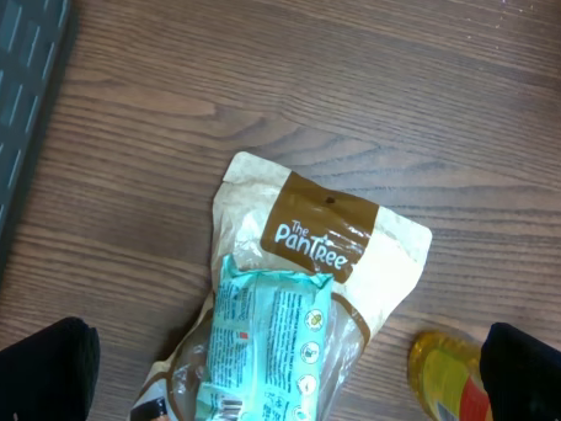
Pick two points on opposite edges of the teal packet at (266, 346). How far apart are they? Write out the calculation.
Physical size ≈ 7.2 cm
Endpoints: (210, 337), (325, 356)
Size in pixels = √((325 − 210)² + (356 − 337)²) = 117 px
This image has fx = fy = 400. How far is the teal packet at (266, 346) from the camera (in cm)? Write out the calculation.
Depth = focal length × physical size / size in pixels = 400 × 7.2 / 117 = 24.6 cm
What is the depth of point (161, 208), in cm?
30.1
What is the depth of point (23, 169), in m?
0.28
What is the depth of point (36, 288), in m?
0.29
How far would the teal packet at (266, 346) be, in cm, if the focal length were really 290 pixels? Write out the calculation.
Depth = focal length × physical size / size in pixels = 290 × 7.2 / 117 = 17.8 cm
